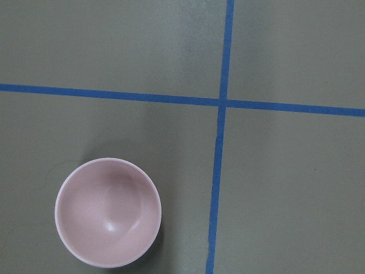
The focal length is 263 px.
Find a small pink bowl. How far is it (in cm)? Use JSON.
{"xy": [109, 212], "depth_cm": 34.7}
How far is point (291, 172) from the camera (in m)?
0.34
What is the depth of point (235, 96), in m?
0.35
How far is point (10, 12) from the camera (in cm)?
37.4
